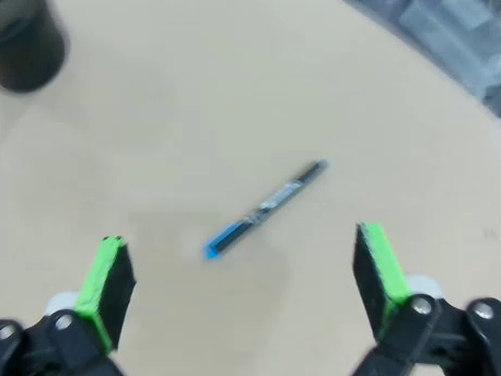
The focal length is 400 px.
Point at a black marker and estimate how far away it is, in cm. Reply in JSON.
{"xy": [239, 227], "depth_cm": 32.8}
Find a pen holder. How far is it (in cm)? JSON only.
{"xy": [0, 14], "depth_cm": 29.2}
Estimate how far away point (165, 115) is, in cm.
34.2
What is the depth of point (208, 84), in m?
0.355
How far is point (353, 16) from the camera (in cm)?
40.6
